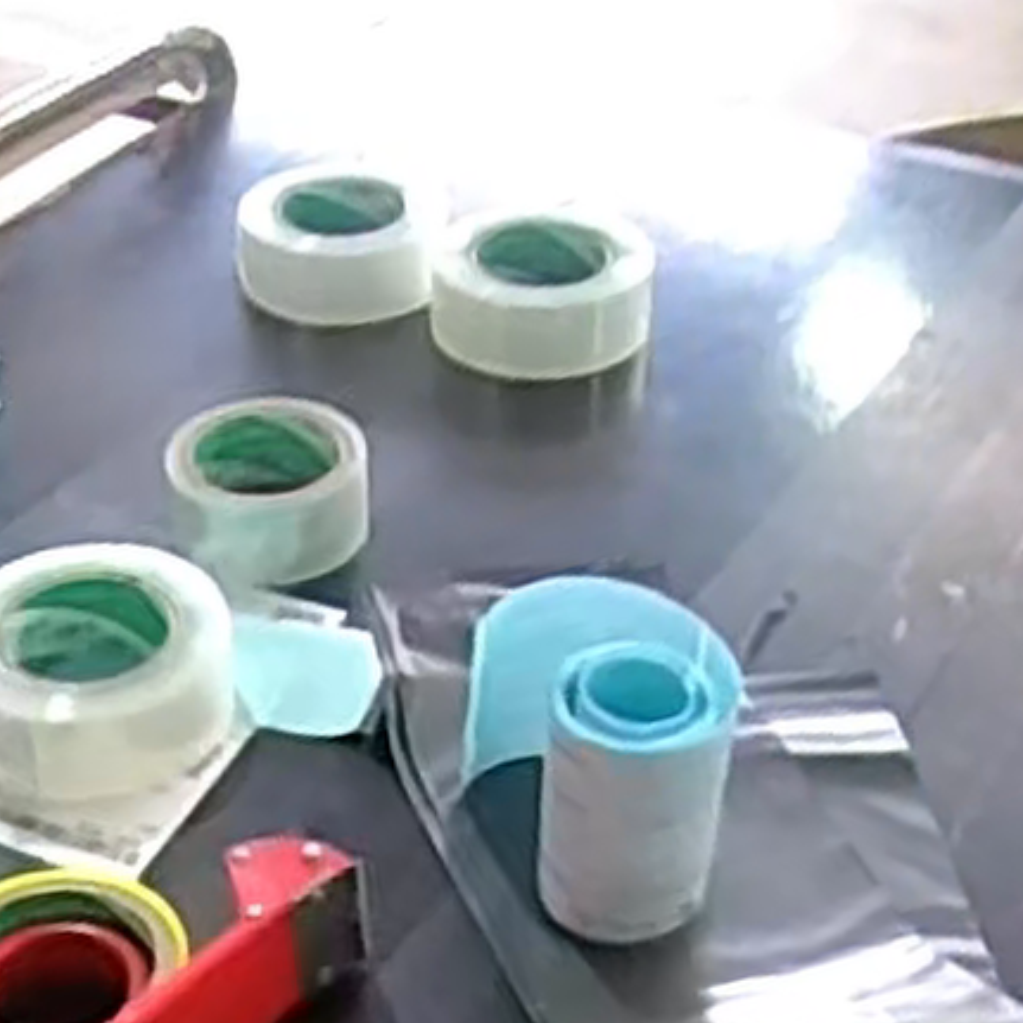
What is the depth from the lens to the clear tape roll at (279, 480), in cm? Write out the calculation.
Opposite edges: (164, 475), (369, 475)
Actual size parallel to the image plane ≈ 10.5 cm
Apparent size = 369 − 164 = 205 px
Focal length ≈ 1870 px
Depth = focal length × actual size / apparent size = 1870 × 10.5 / 205 = 95.8 cm
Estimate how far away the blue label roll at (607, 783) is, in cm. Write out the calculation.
Opposite edges: (602, 576), (602, 943)
Actual size parallel to the image plane ≈ 14.4 cm
Apparent size = 943 − 576 = 367 px
Depth = focal length × actual size / apparent size = 1870 × 14.4 / 367 = 73.4 cm
